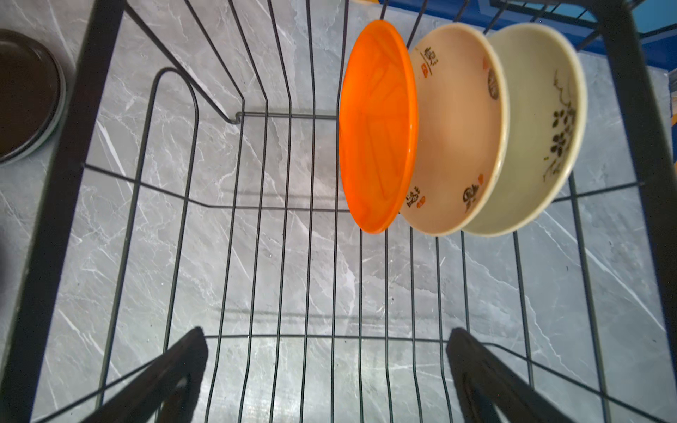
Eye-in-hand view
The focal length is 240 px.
How far is the dish rack located at (85, 92) from the end of the gripper fingers?
A. 0.103 m
B. 0.168 m
C. 0.275 m

B

